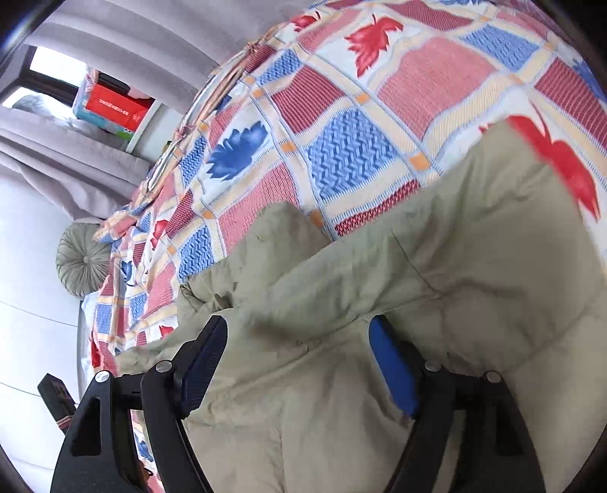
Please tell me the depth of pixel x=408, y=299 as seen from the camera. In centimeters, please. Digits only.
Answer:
13.7
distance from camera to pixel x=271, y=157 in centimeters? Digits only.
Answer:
30.2
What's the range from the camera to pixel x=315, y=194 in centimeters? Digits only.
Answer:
24.4
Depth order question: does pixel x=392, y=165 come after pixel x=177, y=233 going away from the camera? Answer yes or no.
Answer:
No
